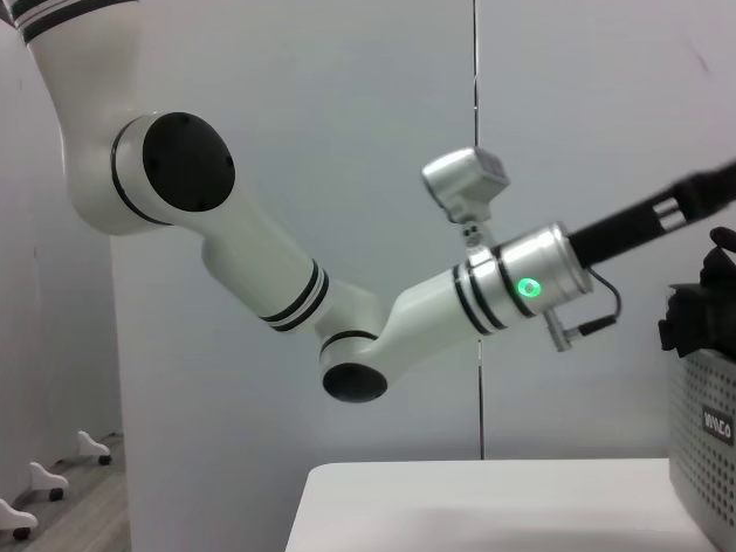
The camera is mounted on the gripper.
the basket wall at column 710, row 466 depth ... 57.0 cm.
distance from camera to the spot at column 697, row 380 ... 57.8 cm.
farther from viewpoint the spot at column 393, row 301 vs the spot at column 35, row 496 ... The spot at column 35, row 496.
est. distance the spot at column 376, row 145 to the basket wall at column 710, row 466 ... 45.4 cm.
